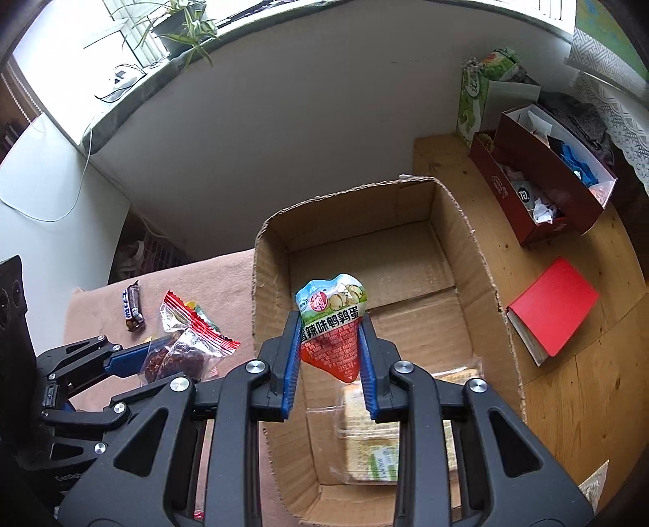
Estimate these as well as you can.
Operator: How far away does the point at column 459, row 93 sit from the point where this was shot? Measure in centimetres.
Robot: Approx. 50.6 centimetres.
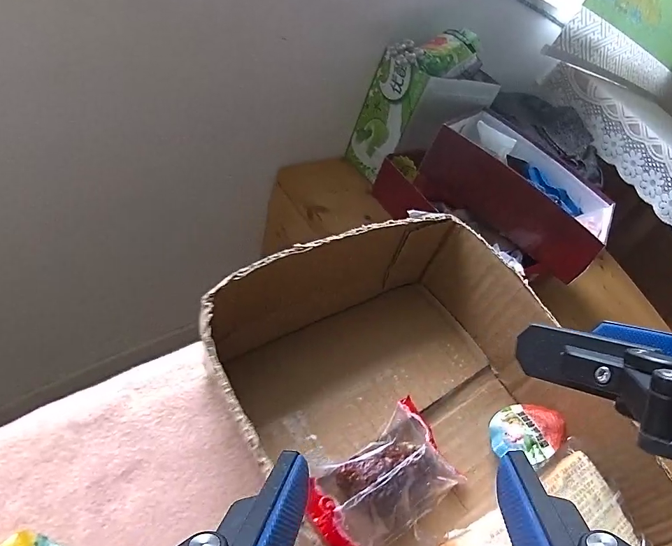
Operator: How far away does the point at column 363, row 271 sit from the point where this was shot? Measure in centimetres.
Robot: Approx. 24.9 centimetres.
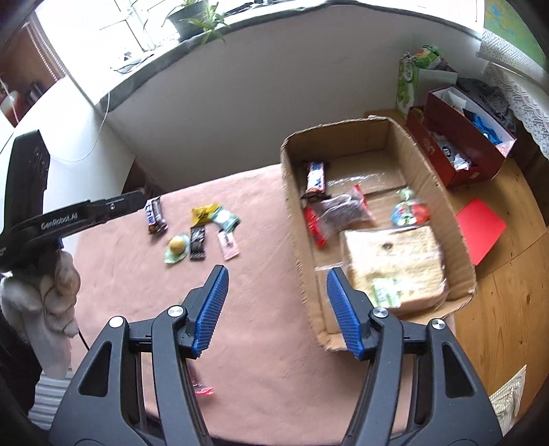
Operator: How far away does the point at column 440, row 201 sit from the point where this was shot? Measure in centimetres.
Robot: Approx. 18.5 centimetres.
